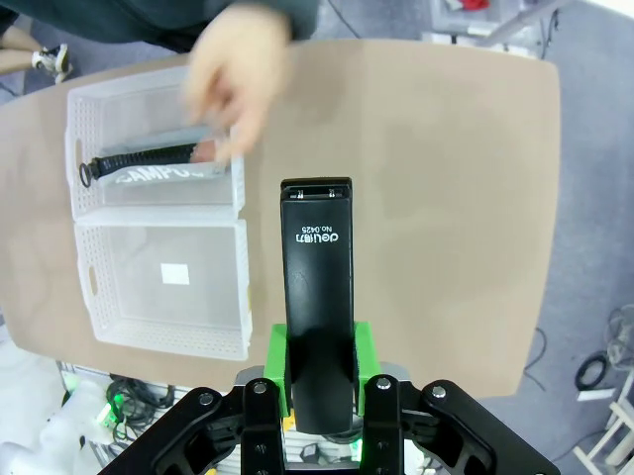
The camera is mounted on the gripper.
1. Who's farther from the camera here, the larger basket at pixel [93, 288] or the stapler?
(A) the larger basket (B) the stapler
A
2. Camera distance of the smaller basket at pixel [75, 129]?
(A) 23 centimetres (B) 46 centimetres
B
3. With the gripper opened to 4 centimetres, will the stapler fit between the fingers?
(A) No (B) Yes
B
